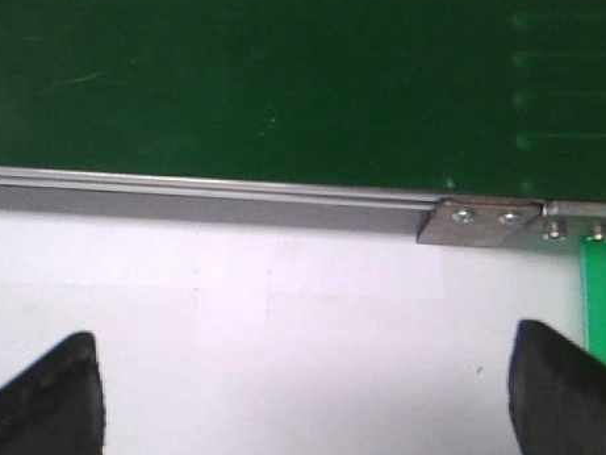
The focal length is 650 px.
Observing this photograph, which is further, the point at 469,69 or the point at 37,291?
the point at 37,291

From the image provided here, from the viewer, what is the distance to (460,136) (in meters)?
0.224

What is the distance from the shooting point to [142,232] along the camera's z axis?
0.962ft

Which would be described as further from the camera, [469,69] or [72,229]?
[72,229]

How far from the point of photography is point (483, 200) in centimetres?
22.2

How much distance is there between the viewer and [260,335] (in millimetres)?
285

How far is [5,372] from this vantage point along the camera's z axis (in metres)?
0.282

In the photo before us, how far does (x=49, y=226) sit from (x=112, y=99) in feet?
0.301

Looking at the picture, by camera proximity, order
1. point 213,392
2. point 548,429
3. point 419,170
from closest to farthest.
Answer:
1. point 548,429
2. point 419,170
3. point 213,392

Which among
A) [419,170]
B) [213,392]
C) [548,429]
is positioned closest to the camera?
[548,429]

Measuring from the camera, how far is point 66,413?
9.8 cm

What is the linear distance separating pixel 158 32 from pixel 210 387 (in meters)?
0.148

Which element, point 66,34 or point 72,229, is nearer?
point 66,34

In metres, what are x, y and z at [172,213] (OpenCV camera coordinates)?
(-0.059, -0.006, 0.295)

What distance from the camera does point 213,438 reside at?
0.277 m

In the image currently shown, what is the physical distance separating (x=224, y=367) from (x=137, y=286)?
0.053 m

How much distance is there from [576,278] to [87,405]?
0.240m

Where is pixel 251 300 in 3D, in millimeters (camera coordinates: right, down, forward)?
(-23, 32, 288)

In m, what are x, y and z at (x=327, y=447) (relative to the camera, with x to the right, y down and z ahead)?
(0.010, 0.092, 0.276)

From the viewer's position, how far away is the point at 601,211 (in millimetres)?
218

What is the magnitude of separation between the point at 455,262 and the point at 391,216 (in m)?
0.035

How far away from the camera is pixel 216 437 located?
27.7cm

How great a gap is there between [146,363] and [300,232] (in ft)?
0.288
